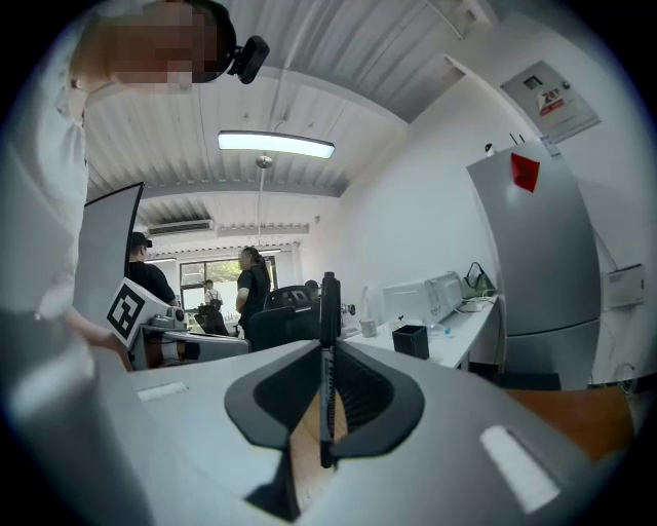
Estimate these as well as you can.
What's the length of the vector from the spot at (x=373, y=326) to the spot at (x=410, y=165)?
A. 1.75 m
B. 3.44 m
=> A
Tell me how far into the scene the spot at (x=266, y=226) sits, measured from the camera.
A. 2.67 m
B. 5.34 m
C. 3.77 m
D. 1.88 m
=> C
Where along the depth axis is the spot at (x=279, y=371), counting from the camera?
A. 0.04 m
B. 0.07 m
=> B
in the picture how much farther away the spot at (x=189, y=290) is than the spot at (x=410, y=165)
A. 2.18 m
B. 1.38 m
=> A
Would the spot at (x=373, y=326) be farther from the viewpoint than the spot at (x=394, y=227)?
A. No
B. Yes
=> A
